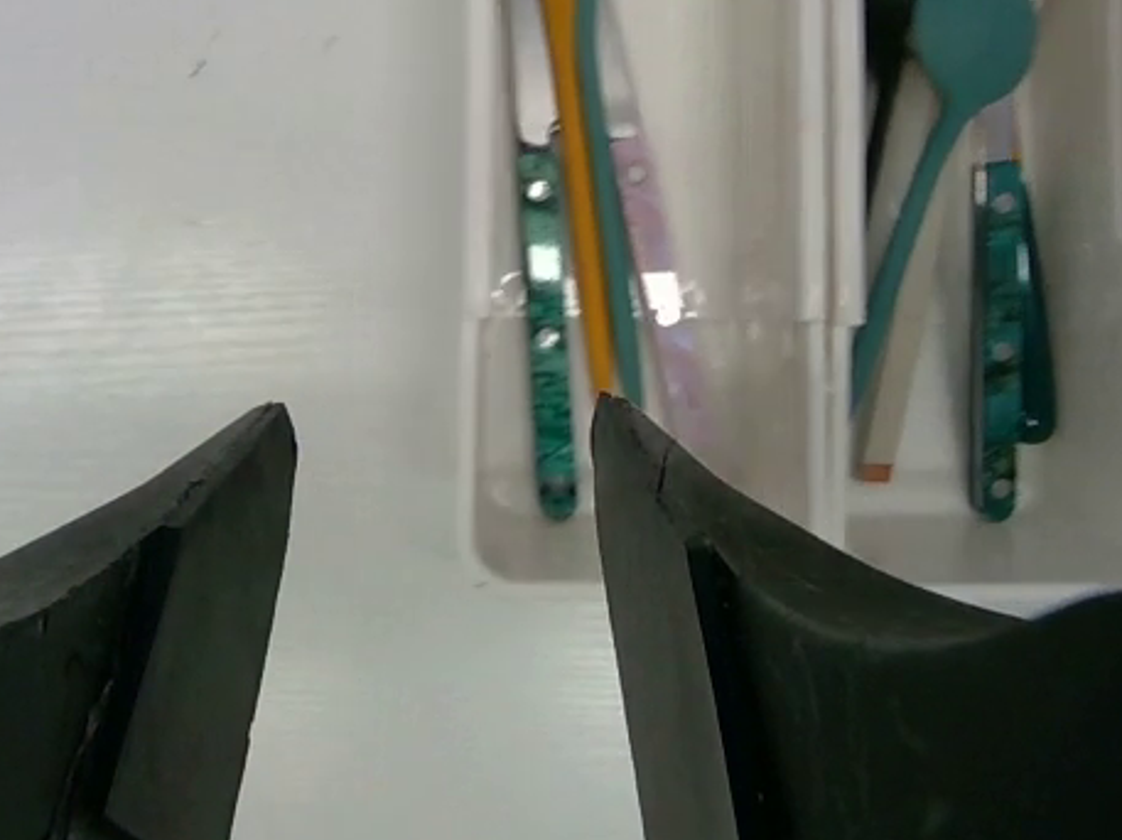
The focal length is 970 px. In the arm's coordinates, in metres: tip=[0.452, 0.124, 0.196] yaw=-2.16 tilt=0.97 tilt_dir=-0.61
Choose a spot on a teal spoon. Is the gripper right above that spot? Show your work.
Teal spoon: pixel (975, 20)
Where the gripper would land: (452, 405)
Error right in the picture ≈ 0.149 m
Error up in the picture ≈ 0.107 m
Picture right, in the arm's axes = (cos(yaw), sin(yaw)) = (cos(-2.16), sin(-2.16)) = (-0.556, -0.831)
Picture up, in the arm's axes = (-sin(yaw), cos(yaw)) = (0.831, -0.556)
Move = error right × picture right + error up × picture up = 0.149 × (-0.556, -0.831) + 0.107 × (0.831, -0.556) = (0.006, -0.183) m
New position = tip + move = (0.452, 0.124) + (0.006, -0.183) = (0.458, -0.059) m
Length of the move = √(0.006² + (-0.183)²) = 0.183 m
Lined up (within 0.02 m)? 0.183 ≥ 0.02, so no
